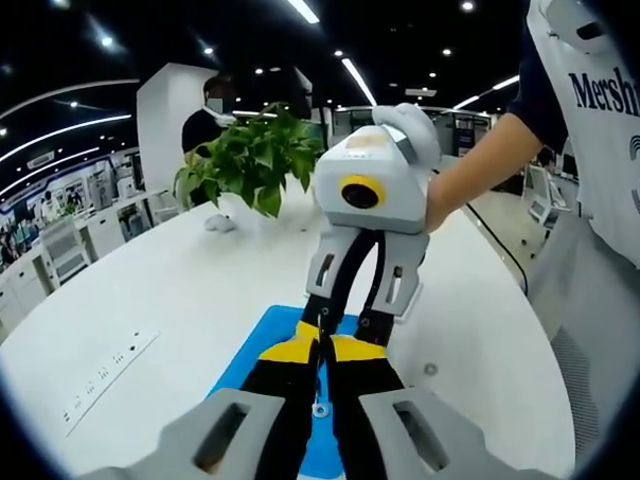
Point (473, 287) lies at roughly 0.304 metres from the camera.
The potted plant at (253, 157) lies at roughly 0.441 metres from the camera.
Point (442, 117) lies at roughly 4.460 metres from the camera.
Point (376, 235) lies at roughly 0.174 metres from the camera.
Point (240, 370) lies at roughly 0.178 metres from the camera.
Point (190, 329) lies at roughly 0.277 metres from the camera.
